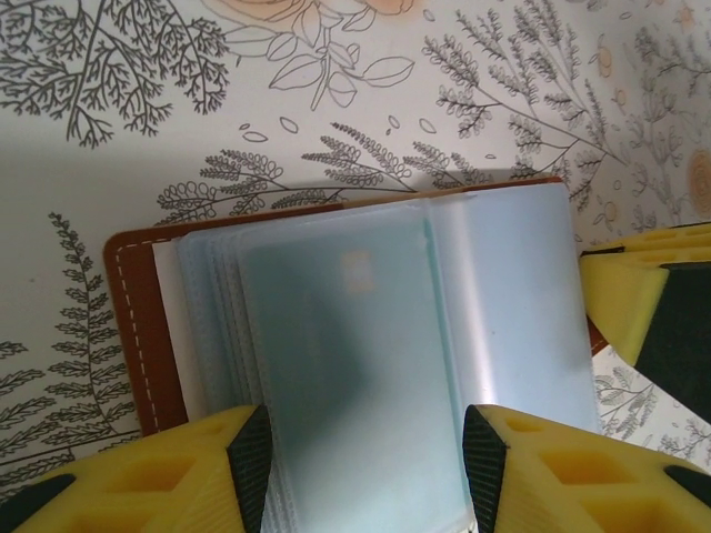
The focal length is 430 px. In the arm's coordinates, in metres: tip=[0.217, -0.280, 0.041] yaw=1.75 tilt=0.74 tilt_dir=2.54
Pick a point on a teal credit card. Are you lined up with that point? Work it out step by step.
Teal credit card: at (344, 354)
Going straight down, the gripper lands at: (337, 410)
Offset right in the picture ≈ 0.002 m
Offset up in the picture ≈ 0.014 m
Picture right, in the arm's axes = (cos(yaw), sin(yaw)) = (cos(1.75), sin(1.75)) = (-0.178, 0.984)
Picture up, in the arm's axes = (-sin(yaw), cos(yaw)) = (-0.984, -0.178)
Move = offset right · picture right + offset up · picture up = 0.002 · (-0.178, 0.984) + 0.014 · (-0.984, -0.178) = (-0.014, -0.001) m
Target = tip + move = (0.217, -0.280) + (-0.014, -0.001) = (0.203, -0.281) m
Length of the move = √((-0.014)² + (-0.001)²) = 0.014 m
Lined up (within 0.02 m)? 0.014 < 0.02, so yes
